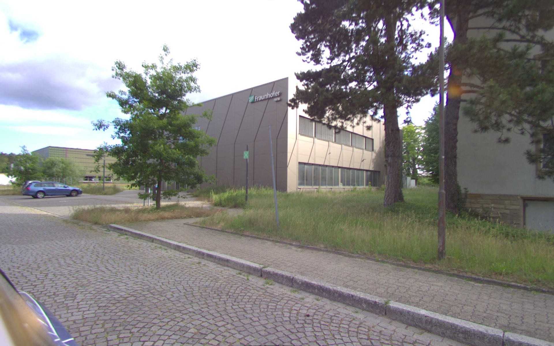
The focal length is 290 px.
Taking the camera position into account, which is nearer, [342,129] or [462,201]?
[342,129]

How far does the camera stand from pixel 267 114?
83.3 feet

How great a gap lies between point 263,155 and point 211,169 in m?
7.44

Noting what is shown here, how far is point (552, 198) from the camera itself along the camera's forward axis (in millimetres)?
13365

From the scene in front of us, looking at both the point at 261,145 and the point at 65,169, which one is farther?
the point at 65,169

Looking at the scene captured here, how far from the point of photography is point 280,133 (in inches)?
958

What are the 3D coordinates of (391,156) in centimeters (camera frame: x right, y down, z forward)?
(545, -71, 1319)

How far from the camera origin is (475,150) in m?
15.3

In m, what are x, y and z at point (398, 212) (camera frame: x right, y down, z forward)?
(5.07, 1.58, 11.64)

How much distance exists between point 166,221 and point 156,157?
251 centimetres

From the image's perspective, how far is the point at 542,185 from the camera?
44.5ft

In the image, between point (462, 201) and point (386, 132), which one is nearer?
point (462, 201)

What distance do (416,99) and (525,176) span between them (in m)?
10.2

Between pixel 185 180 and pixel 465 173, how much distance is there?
47.8 feet

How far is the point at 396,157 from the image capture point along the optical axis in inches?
514

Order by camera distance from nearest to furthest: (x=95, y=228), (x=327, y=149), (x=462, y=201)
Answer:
(x=95, y=228), (x=462, y=201), (x=327, y=149)

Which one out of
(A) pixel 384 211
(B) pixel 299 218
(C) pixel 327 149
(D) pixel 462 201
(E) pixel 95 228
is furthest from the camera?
(C) pixel 327 149

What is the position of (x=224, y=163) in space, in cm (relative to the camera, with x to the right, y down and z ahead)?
(-494, -89, 2925)

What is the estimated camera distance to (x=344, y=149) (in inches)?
1243

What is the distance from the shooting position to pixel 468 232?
7032 millimetres

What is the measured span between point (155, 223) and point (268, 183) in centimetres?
1551

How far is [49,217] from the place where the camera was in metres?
12.9

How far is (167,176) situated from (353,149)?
24796 mm
